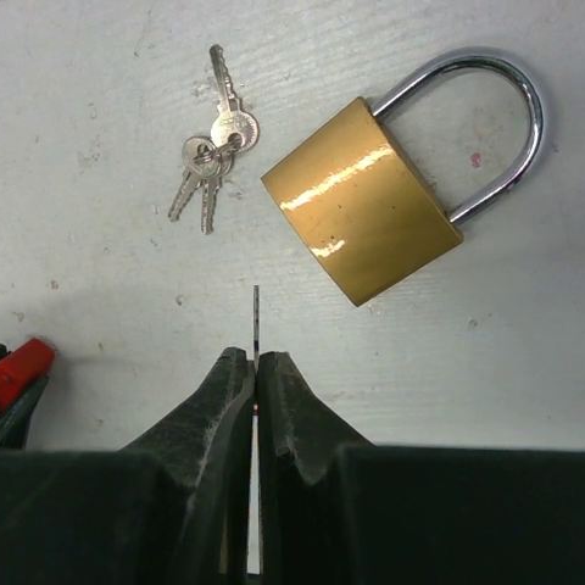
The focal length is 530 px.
**Okay, and how long is the brass padlock? In m, please. Number only.**
0.098

**how far is the brass padlock near 374,228 from the key near 235,122 in real life
In m, please. Number only.**
0.074

**Does the brass padlock have a width larger than 0.02m? (Y/N)**
Y

